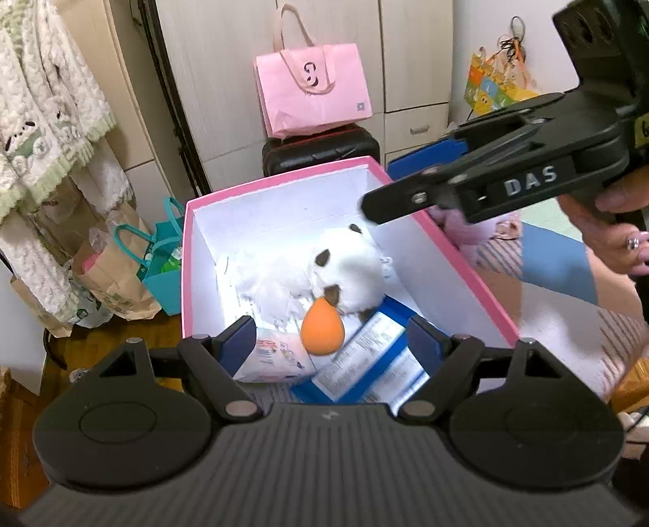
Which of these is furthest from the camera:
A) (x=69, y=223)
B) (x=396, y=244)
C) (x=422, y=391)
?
(x=69, y=223)

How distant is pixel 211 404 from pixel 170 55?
3.158 ft

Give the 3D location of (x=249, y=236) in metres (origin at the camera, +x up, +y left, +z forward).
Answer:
(0.016, 0.091, 0.346)

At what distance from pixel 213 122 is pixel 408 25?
2.556 feet

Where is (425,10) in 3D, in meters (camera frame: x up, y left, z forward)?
(0.895, -0.364, 0.825)

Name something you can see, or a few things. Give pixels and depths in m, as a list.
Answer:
- smooth matt orange sponge [323,330]: 0.260 m
- glossy plastic wipes pack [280,361]: 0.229 m
- matt paper bag [314,93]: 0.814 m
- box [446,247]: 0.228 m
- fluffy white plush toy [353,272]: 0.273 m

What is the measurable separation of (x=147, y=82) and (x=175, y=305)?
81.8cm

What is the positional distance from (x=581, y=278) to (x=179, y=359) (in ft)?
1.49

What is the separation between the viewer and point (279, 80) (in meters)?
0.78

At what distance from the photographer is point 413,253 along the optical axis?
28.4cm

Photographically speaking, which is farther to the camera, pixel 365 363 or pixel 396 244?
pixel 396 244

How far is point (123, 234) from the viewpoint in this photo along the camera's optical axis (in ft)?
2.74

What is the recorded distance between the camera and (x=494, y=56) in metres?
0.71

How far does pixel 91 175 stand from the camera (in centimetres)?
77.2

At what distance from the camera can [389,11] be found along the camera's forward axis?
79.8 centimetres

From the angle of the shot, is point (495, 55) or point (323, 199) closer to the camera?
point (323, 199)

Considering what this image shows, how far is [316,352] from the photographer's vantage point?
257 millimetres

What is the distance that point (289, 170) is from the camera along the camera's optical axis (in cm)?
85.7
